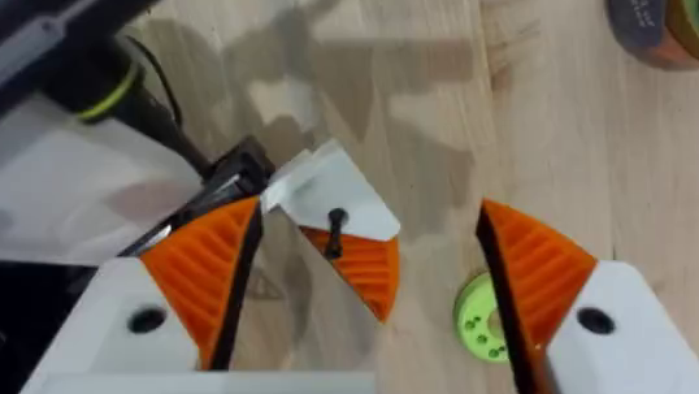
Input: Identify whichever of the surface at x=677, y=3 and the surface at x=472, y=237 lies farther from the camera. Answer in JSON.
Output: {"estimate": "surface at x=472, y=237"}
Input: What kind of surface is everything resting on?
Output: It looks like a light-colored wooden surface with visible grain.
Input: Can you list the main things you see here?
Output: Orange-and-white gripper fingers, a similar loose piece, a green disc, a dark container, black equipment, white sheet
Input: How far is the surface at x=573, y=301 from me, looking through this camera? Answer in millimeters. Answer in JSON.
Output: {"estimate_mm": 122}
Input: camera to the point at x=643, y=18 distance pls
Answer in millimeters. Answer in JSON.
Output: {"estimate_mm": 321}
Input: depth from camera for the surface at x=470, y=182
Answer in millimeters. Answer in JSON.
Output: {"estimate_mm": 404}
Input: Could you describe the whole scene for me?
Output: Two orange and white gripper fingers reach in from the bottom of the view, with a similar orange and white piece lying between them. A round green disc with small holes sits near the right finger, and part of a dark container shows in the top right corner. Black equipment and a white sheet-like area fill the left side, and shadows fall across the surface.
